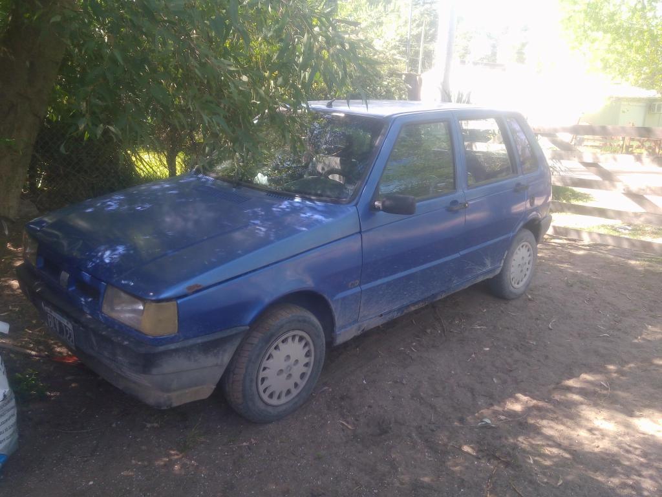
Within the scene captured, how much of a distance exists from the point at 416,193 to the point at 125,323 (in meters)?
2.25

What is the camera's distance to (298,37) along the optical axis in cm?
345

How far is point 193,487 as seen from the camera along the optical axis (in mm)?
3025

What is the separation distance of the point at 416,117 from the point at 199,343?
2.41 meters

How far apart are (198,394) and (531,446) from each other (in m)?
2.01

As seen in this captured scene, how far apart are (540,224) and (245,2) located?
3.84 metres

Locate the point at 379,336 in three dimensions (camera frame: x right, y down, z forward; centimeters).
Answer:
(41, 73, 489)

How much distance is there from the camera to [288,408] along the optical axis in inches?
144

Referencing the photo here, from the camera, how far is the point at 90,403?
12.1 feet

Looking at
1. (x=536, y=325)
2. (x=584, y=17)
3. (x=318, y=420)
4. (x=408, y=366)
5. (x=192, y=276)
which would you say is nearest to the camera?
(x=192, y=276)

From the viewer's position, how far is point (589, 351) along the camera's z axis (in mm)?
4887

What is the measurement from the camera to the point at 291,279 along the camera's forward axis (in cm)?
341

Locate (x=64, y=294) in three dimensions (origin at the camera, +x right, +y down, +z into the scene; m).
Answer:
(-1.53, 0.26, 3.36)

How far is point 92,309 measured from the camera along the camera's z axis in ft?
10.4

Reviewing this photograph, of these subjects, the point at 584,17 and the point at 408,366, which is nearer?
the point at 408,366

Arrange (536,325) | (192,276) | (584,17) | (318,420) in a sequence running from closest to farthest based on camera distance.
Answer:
1. (192,276)
2. (318,420)
3. (536,325)
4. (584,17)

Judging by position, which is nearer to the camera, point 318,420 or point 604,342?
point 318,420

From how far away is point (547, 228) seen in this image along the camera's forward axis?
6039 mm

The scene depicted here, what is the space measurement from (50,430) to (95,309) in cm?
84

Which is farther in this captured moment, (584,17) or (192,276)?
(584,17)

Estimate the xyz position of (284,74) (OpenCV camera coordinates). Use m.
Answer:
(-0.30, -1.13, 3.79)

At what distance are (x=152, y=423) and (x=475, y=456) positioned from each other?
1933mm

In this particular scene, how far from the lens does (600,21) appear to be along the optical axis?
54.7 feet
